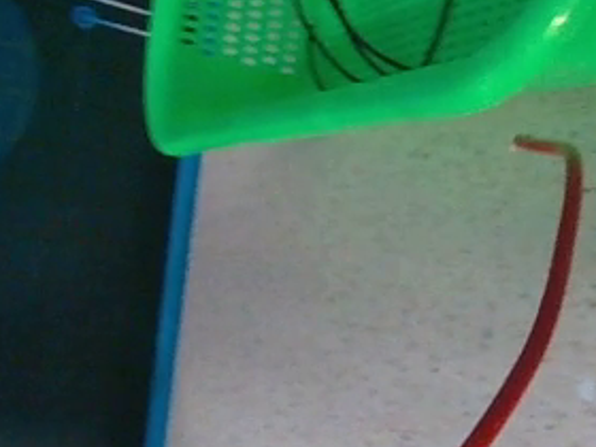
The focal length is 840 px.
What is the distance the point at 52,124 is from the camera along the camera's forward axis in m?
0.742

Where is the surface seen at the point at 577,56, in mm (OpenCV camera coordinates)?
(84, -50, 247)

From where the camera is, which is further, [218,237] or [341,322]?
[218,237]

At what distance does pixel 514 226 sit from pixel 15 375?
0.515m

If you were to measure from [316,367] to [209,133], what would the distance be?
0.153 meters

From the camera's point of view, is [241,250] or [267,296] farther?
[241,250]

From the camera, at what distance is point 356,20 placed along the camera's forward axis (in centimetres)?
49.1

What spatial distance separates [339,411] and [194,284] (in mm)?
261

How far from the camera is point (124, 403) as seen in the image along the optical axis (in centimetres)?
76.7

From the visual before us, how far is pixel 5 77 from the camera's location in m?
0.726

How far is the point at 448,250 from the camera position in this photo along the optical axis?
0.389 metres

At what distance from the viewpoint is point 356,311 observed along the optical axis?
1.491 feet

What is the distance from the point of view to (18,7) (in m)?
0.731

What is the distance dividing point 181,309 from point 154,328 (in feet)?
0.139

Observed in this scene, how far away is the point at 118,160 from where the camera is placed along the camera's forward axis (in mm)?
766

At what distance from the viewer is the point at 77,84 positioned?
75.1 cm

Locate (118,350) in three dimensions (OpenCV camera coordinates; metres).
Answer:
(-0.158, 0.114, 0.764)

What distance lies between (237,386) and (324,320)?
0.125 meters

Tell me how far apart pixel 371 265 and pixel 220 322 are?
0.208 metres

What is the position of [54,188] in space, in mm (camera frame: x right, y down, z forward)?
(-201, -27, 742)

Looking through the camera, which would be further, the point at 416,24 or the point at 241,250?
the point at 241,250

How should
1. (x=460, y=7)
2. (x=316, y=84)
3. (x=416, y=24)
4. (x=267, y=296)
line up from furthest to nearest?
(x=267, y=296) → (x=316, y=84) → (x=416, y=24) → (x=460, y=7)

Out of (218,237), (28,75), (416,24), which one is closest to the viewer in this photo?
(416,24)
